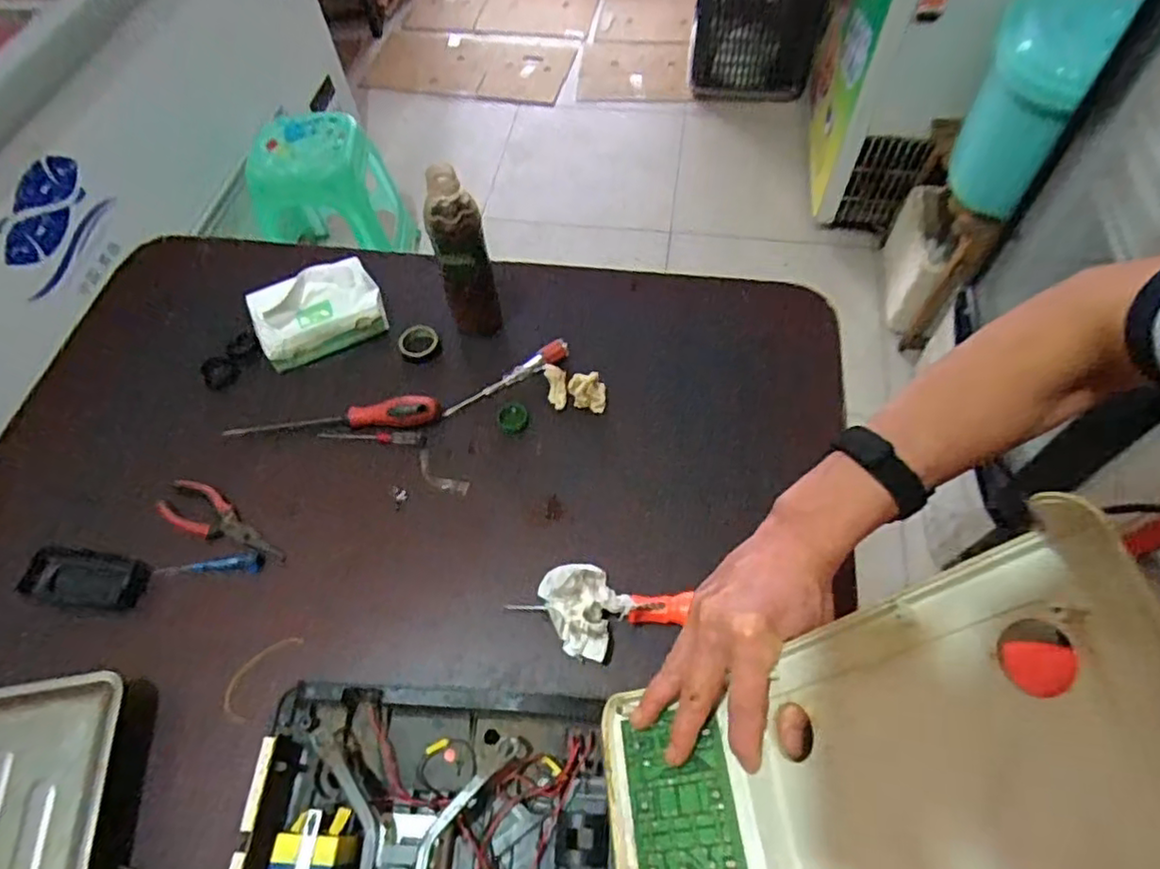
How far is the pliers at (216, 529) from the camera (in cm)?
66.8
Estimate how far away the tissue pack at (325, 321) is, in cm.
77.3
